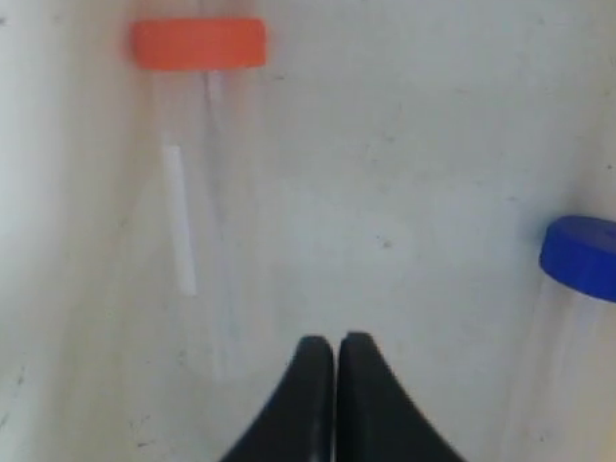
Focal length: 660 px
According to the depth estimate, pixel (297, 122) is 202 mm from the camera.
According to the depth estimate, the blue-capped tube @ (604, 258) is 176 mm from the camera.
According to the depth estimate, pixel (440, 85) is 195 mm from the camera.
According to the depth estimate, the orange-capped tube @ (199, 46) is 170 mm from the camera.
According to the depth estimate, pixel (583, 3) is 184 mm from the camera.
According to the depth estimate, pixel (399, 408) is 91 mm from the camera.
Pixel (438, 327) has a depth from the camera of 216 mm.
